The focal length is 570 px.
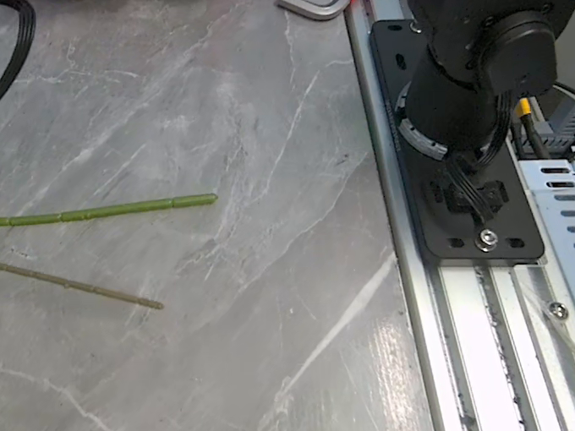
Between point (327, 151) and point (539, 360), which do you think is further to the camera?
point (327, 151)

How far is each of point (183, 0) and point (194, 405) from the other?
0.320m

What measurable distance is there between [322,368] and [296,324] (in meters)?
0.028

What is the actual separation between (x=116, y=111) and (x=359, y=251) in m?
0.197

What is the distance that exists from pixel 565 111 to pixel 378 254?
0.609 ft

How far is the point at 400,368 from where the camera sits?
0.345 meters

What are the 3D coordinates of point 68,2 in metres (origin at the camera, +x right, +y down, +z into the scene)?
(-0.193, -0.176, 0.462)

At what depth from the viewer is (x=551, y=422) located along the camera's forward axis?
1.132ft

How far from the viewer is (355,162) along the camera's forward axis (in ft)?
1.356

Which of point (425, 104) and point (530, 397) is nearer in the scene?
point (530, 397)

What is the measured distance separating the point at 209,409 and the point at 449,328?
0.482 ft

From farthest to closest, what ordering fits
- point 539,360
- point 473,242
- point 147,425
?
1. point 473,242
2. point 539,360
3. point 147,425

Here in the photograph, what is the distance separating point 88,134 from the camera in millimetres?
395

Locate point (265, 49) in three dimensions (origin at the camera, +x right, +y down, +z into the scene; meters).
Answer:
(-0.021, -0.125, 0.459)

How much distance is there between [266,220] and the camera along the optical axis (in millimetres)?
381

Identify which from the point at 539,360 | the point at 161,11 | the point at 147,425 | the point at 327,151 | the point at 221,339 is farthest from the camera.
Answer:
the point at 161,11

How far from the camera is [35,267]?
34.0cm

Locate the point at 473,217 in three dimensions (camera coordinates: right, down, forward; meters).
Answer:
(0.110, 0.000, 0.393)

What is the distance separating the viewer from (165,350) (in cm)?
32.8

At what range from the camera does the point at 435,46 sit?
12.90 inches

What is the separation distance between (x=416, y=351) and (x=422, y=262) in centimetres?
5.4

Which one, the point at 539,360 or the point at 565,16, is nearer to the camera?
the point at 565,16

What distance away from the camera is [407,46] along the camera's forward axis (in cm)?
46.5
